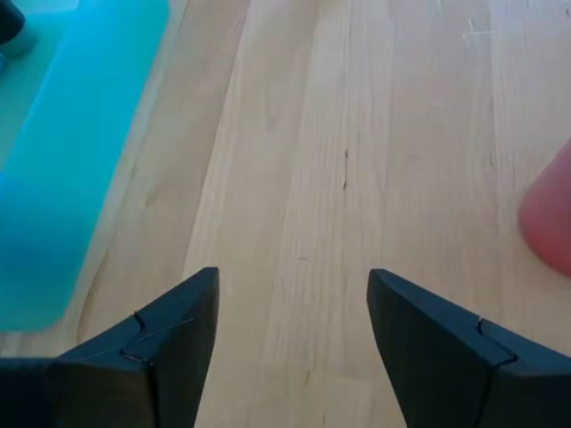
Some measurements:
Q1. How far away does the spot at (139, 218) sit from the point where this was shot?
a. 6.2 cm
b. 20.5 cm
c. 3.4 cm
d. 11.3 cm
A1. b. 20.5 cm

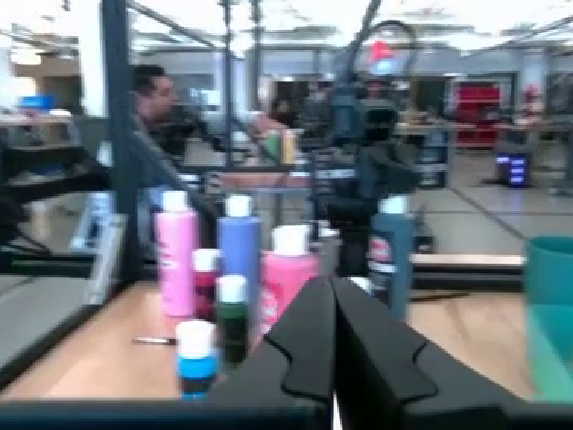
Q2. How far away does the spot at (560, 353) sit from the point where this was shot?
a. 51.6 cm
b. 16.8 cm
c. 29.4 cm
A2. a. 51.6 cm

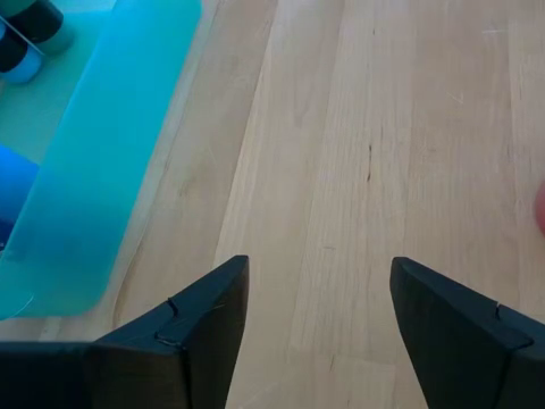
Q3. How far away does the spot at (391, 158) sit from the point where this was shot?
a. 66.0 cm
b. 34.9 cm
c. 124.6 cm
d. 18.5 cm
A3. d. 18.5 cm

